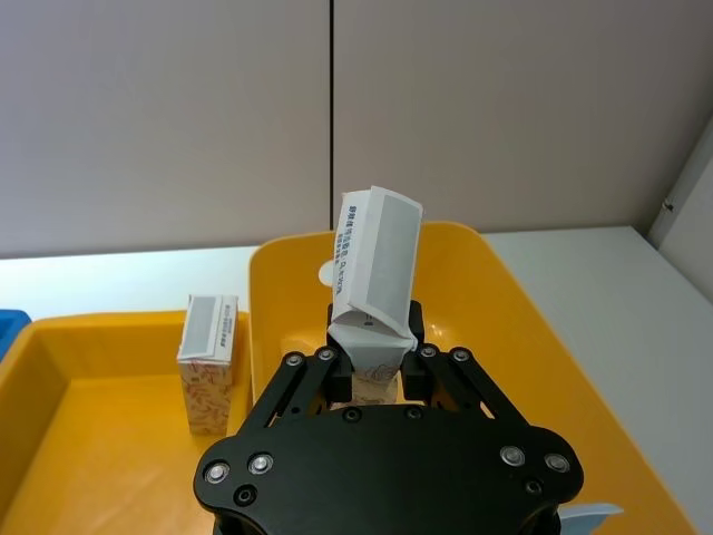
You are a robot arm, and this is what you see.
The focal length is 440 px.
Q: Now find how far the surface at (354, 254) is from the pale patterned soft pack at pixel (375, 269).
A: 0.9 cm.
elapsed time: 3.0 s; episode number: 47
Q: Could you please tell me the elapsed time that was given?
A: The elapsed time given is 3.0 s.
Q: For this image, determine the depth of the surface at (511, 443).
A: 11.1 cm.
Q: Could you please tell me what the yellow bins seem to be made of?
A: Smooth, glossy plastic
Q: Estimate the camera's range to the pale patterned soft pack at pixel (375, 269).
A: 15.8 cm.
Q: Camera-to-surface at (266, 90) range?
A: 44.0 cm.
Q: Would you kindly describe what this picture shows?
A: A black gripper holds a pale package with printed text over a yellow bin, while a similar package stands in another yellow bin to the left, on a white surface in front of grey panels.
